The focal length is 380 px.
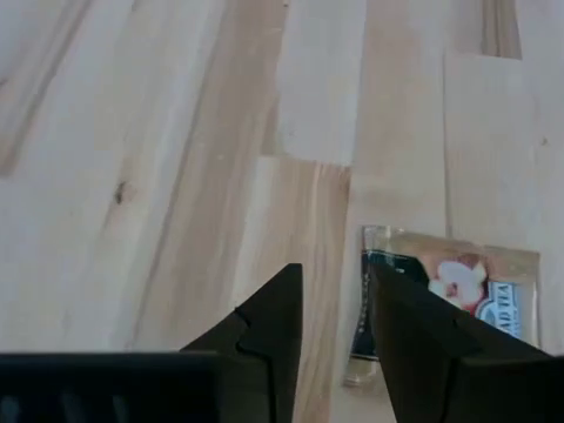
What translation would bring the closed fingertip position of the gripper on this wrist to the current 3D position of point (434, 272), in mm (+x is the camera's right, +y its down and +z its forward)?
(46, 4, 42)

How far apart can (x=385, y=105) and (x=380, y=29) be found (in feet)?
0.170

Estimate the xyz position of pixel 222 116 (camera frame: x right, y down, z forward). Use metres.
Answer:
(-0.029, -0.047, 0.190)

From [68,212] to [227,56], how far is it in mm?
110

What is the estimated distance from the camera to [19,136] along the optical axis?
0.617 feet

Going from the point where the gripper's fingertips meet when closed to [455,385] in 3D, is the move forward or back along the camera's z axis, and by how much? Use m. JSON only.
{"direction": "back", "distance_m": 0.053}

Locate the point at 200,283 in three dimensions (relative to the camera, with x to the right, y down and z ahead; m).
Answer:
(-0.033, 0.030, 0.158)

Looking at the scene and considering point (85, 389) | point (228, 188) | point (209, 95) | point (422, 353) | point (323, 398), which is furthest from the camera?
point (209, 95)

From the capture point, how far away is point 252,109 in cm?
19.1

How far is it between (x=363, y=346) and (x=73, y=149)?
0.518 feet

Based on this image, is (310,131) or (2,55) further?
(2,55)

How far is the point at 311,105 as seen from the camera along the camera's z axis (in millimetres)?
191

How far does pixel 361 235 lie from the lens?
0.164 metres

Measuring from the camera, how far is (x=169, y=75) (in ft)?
0.657

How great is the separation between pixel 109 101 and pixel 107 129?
1.7 centimetres

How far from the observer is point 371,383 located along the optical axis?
14.0cm

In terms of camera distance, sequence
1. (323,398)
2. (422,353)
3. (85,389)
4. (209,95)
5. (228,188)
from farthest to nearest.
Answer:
1. (209,95)
2. (228,188)
3. (323,398)
4. (422,353)
5. (85,389)

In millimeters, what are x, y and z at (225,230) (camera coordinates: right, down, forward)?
(-24, 8, 166)

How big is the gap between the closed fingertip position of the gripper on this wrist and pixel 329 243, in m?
0.055

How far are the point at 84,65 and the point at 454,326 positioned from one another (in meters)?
0.216

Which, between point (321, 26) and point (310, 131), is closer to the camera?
point (310, 131)

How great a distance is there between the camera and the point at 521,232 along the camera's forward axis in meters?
0.162

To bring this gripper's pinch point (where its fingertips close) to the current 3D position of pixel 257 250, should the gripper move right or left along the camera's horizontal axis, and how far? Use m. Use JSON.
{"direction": "left", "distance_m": 0.026}

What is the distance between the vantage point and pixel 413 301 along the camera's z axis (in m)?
0.077

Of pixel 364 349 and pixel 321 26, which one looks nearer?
pixel 364 349

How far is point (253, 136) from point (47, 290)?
0.358ft

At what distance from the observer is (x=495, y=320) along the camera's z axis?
142mm
